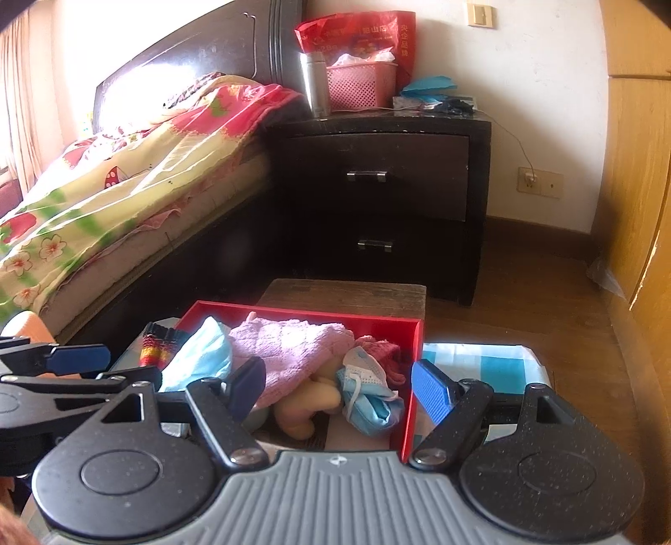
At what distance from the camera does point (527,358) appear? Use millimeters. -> 319
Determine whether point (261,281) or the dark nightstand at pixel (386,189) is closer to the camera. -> dark nightstand at pixel (386,189)
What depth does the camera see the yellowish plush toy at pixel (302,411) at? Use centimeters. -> 24.7
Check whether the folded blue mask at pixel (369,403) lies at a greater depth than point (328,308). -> no
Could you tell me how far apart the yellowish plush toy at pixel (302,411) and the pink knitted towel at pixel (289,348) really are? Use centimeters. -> 5.4
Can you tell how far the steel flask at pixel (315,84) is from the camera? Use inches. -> 26.4
